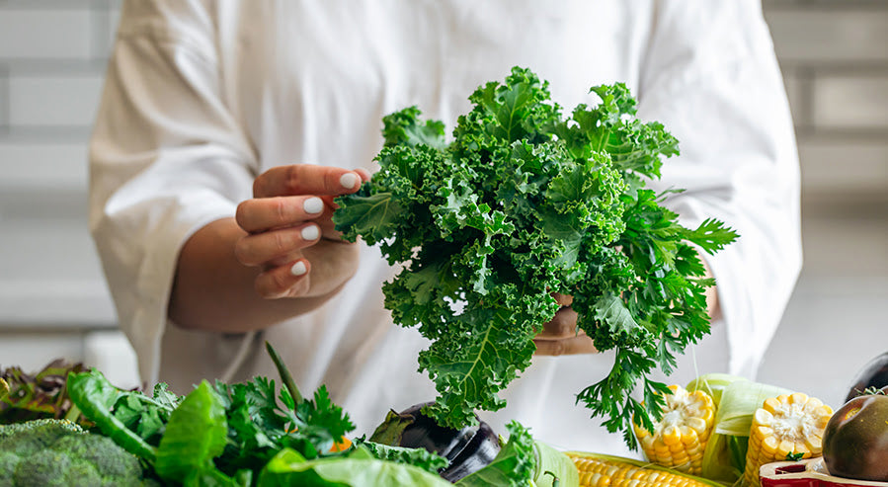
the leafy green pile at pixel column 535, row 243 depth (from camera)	73.0 centimetres
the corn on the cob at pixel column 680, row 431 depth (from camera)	78.4 centimetres
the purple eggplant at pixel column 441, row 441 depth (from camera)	75.5 centimetres
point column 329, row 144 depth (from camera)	114.8 centimetres
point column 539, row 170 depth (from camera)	74.8 centimetres
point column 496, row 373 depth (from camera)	74.0 centimetres
